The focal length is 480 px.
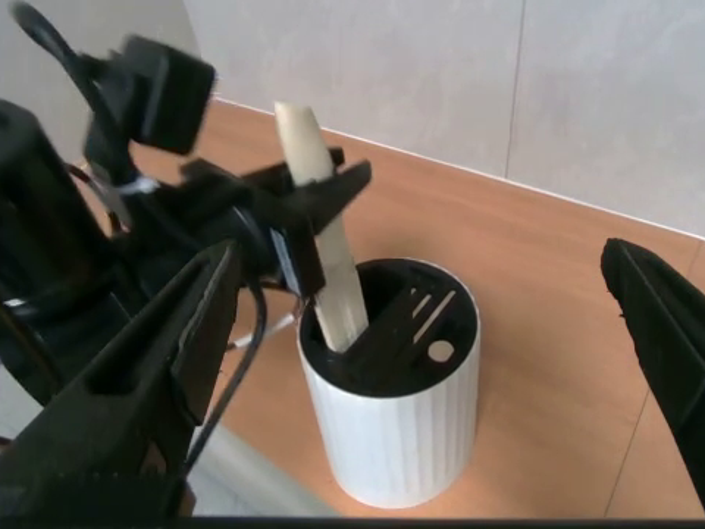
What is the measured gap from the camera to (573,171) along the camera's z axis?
67.6 cm

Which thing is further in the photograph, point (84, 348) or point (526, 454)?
point (526, 454)

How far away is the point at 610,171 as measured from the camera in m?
0.64

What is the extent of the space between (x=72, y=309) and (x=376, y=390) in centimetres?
22.2

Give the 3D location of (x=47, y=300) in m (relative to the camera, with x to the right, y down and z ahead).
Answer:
(-0.145, 0.017, 0.240)

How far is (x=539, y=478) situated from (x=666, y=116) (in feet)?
1.48

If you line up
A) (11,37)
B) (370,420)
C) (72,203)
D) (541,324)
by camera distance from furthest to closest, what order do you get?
1. (11,37)
2. (541,324)
3. (370,420)
4. (72,203)

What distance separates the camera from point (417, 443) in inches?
16.20

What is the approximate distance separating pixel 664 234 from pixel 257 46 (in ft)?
2.56

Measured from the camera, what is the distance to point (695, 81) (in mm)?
514

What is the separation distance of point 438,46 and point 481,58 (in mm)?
70

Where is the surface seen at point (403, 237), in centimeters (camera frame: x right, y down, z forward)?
(7.8, -4.1, 72.8)

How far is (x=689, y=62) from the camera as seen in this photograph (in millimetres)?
507

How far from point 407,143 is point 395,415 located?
1.870 ft

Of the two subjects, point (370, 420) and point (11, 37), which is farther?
point (11, 37)

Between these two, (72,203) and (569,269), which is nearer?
(72,203)

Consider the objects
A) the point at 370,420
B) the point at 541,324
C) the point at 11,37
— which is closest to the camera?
the point at 370,420

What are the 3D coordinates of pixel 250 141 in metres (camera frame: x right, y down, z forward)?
(-0.213, -0.260, 1.032)

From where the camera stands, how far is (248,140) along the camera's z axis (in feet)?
3.41

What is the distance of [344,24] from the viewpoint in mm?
772

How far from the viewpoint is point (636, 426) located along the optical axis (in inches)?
18.01

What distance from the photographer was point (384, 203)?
0.79 metres

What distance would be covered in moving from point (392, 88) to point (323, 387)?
566mm
